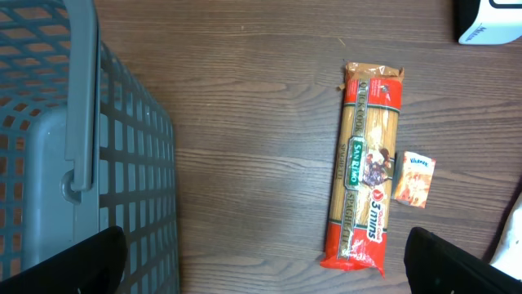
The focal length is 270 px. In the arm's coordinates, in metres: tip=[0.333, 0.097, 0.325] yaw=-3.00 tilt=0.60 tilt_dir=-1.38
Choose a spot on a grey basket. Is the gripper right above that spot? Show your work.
Grey basket: at (87, 176)
Spot straight below the gripper: (268, 198)
Error right in the image: about -0.111 m
Error up in the image: about 0.024 m
Image right, in the arm's axes = (cos(yaw), sin(yaw)) = (cos(-3.00), sin(-3.00)) = (-0.990, -0.141)
Image up, in the arm's axes = (-sin(yaw), cos(yaw)) = (0.141, -0.990)
Move = error right * image right + error up * image up = -0.111 * (-0.990, -0.141) + 0.024 * (0.141, -0.990) = (0.113, -0.008) m
Goal = tip + move = (0.333, 0.097) + (0.113, -0.008) = (0.446, 0.089) m
Distance to move = sqrt(0.113^2 + (-0.008)^2) = 0.113 m
Lined up (within 0.02 m)? 0.113 >= 0.02, so no
